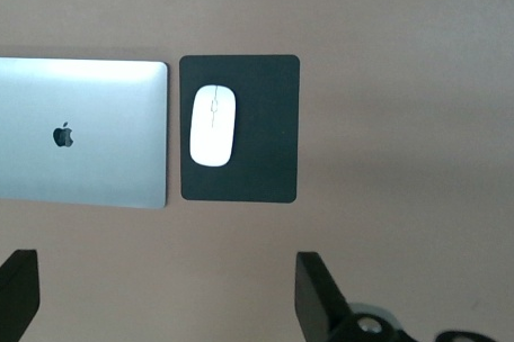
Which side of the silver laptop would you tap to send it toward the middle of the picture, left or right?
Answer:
Left.
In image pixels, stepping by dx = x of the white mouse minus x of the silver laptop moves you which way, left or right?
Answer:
Right.
